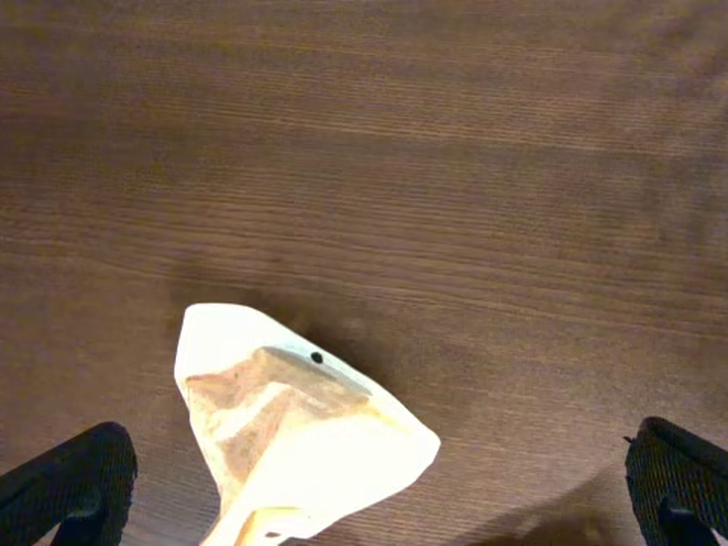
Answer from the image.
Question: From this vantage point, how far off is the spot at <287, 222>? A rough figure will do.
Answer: 12 in or so.

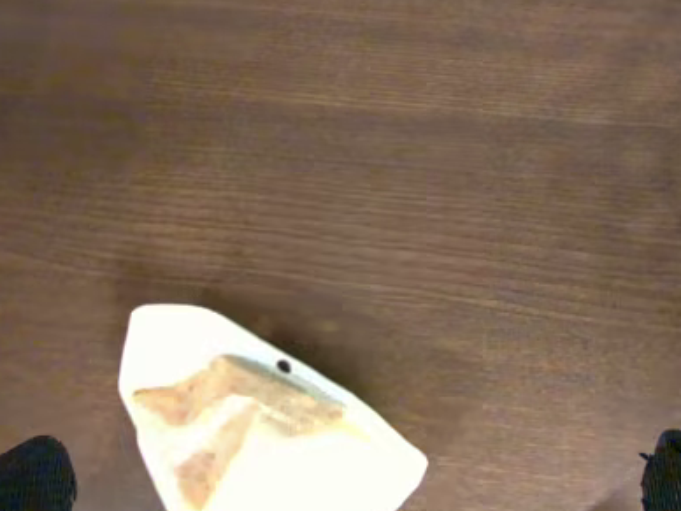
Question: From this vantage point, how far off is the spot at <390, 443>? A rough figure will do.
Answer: 9 in or so.

